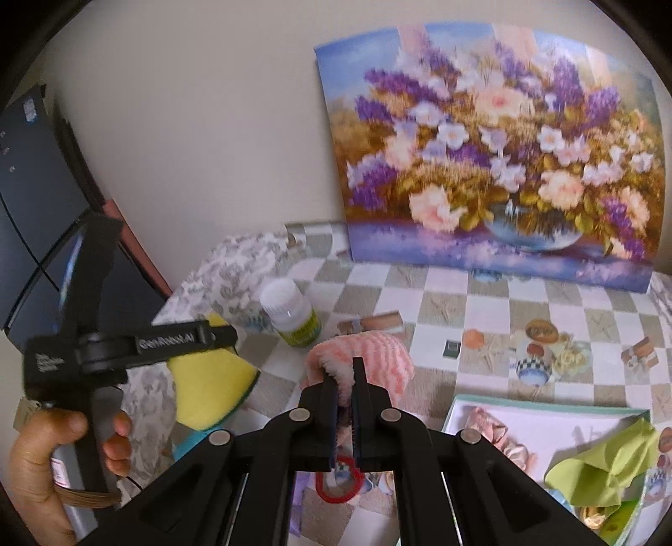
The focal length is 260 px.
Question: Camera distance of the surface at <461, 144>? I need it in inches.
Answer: 11.2 in

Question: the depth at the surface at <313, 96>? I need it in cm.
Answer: 36.8 cm

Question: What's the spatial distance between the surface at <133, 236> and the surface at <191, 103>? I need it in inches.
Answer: 42.2 in

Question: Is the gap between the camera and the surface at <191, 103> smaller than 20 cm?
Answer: no

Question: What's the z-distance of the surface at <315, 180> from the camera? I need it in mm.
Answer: 509 mm

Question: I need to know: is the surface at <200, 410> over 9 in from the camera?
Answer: no

